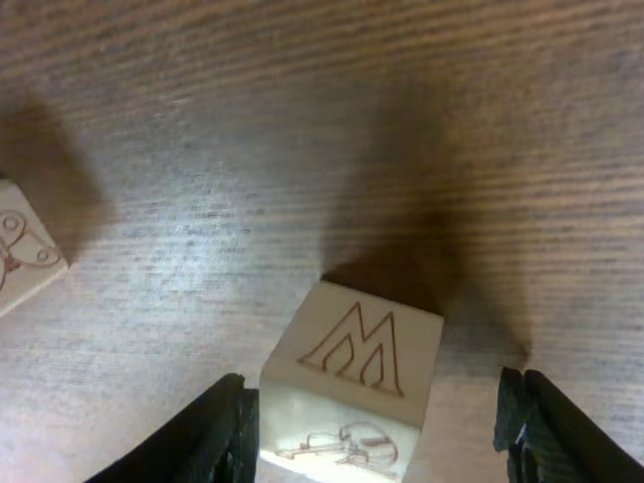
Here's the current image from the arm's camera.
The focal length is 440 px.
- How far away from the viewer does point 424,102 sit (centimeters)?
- Roughly 7.3 cm.
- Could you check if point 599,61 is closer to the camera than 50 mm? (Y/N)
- N.
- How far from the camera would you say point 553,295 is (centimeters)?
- Maybe 8.3 cm.
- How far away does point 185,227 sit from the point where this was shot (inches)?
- I'd say 4.3 in.
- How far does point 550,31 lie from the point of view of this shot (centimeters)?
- Close to 6.1 cm.
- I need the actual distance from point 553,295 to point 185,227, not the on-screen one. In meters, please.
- Close to 0.085 m.
